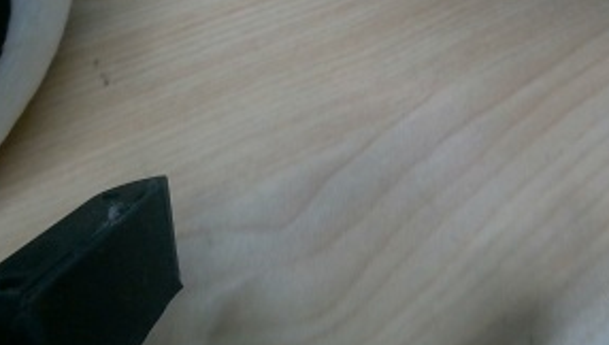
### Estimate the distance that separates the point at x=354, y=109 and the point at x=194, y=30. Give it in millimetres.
Approximately 61 millimetres.

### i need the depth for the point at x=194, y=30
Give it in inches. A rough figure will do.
Approximately 6 inches.

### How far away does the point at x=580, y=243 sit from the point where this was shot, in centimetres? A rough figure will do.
Approximately 11 centimetres.

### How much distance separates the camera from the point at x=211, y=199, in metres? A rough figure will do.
Approximately 0.13 metres.

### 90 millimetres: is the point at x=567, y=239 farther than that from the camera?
Yes.

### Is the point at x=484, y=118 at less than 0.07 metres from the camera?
No.

